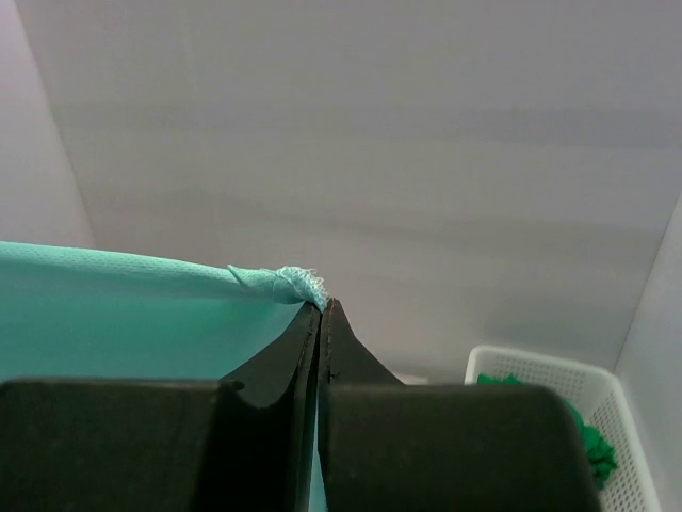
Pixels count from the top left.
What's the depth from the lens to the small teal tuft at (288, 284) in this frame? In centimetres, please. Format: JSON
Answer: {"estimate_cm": 13.7}
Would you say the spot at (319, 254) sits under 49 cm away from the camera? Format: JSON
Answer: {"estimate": false}
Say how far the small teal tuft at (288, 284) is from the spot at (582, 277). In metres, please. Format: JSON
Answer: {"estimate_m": 0.736}
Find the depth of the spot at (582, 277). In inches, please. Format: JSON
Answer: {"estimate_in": 28.6}
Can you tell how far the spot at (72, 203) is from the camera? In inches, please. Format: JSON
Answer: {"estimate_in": 38.5}
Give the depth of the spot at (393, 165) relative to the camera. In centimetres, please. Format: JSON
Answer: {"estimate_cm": 73.5}
